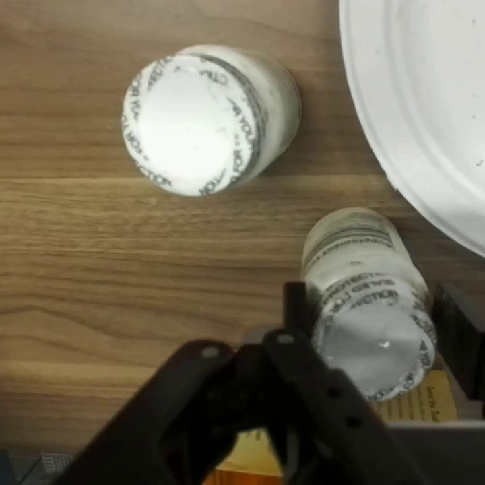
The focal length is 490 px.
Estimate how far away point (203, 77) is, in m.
0.134
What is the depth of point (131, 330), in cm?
26.6
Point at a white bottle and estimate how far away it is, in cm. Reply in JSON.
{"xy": [376, 335], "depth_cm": 15.2}
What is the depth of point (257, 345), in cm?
12.9
